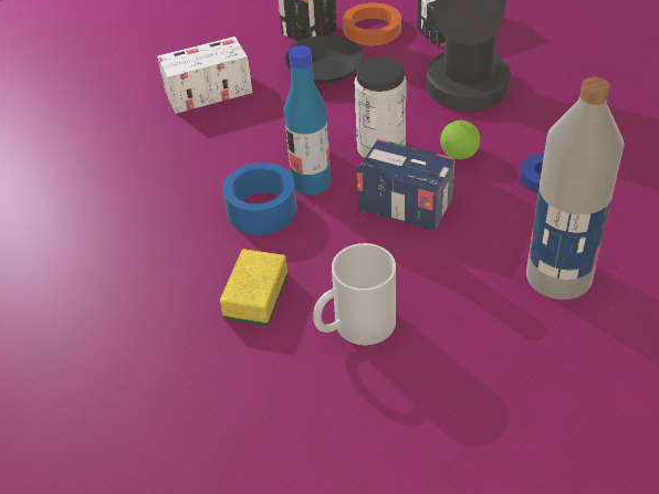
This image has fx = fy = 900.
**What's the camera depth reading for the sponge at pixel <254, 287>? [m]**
The sponge at pixel <254, 287> sits about 1.17 m away.

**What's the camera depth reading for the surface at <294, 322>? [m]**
The surface at <294, 322> sits about 1.17 m away.

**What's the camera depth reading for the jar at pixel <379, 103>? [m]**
The jar at pixel <379, 103> sits about 1.30 m away.

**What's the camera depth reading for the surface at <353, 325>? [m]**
The surface at <353, 325> sits about 1.12 m away.

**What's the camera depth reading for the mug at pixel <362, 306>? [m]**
The mug at pixel <362, 306> sits about 1.09 m away.

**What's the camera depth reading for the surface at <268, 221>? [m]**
The surface at <268, 221> sits about 1.27 m away.

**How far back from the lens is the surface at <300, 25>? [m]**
The camera is 1.60 m from the surface at <300, 25>.

